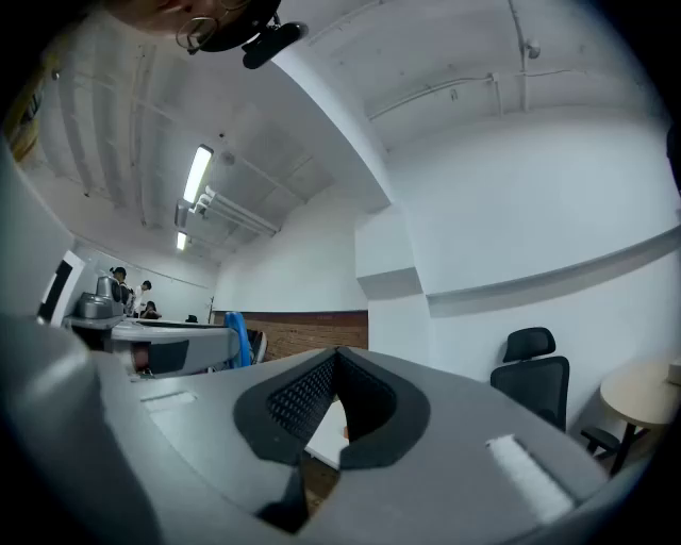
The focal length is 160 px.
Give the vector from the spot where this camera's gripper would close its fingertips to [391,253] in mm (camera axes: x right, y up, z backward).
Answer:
(327, 149, -890)

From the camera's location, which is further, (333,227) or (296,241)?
(296,241)

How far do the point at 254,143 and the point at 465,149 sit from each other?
7.239 ft

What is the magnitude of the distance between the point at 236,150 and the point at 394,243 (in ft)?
6.978

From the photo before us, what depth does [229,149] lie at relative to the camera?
1.373 meters

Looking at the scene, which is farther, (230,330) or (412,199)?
(412,199)

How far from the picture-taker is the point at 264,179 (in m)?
1.978

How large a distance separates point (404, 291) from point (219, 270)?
5872 mm

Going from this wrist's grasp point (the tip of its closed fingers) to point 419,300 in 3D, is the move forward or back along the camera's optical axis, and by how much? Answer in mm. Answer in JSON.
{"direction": "forward", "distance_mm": 840}

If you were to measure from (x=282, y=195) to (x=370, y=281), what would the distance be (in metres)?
2.038

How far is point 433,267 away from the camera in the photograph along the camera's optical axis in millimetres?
966

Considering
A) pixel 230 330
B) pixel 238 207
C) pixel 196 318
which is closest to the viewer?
pixel 230 330

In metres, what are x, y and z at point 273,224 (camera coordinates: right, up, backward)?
(-1.243, 0.831, -2.786)

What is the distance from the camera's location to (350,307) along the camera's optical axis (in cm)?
130.6

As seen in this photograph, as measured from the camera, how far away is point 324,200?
2052 mm

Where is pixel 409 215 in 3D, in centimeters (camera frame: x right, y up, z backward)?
(54.2, 42.5, -118.5)

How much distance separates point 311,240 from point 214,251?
396.2 centimetres

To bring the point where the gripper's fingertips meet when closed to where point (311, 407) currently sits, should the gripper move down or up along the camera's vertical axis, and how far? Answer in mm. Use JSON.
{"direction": "down", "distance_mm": 22}

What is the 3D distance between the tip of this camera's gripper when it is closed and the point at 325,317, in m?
1.586

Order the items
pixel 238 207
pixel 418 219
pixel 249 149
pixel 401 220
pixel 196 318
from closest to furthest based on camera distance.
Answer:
pixel 401 220 → pixel 418 219 → pixel 249 149 → pixel 238 207 → pixel 196 318

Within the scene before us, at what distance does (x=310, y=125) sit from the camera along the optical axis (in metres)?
0.615

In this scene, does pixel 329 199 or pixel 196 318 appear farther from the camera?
pixel 196 318

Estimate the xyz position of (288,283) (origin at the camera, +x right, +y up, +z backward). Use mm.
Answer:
(-651, -185, -1940)

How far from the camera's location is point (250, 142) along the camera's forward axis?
4.731ft

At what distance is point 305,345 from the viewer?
1.658 m

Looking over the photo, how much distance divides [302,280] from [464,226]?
5.266ft

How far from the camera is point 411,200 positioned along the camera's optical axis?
121.0 cm
